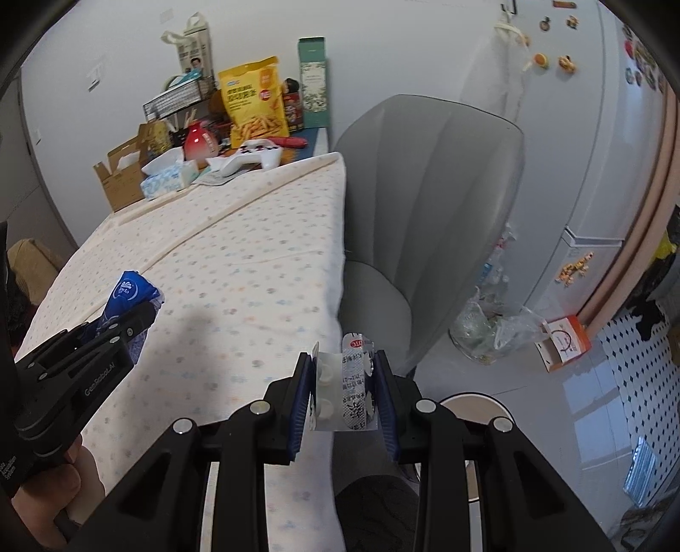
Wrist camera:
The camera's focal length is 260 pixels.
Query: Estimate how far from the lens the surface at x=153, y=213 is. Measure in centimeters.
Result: 46.0 centimeters
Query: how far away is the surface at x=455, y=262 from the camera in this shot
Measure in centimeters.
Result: 40.0 centimeters
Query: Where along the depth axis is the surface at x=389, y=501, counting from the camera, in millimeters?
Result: 279 millimeters
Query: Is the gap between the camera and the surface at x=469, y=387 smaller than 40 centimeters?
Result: no
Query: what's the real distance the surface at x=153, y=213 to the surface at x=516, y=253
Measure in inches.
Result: 48.8 inches
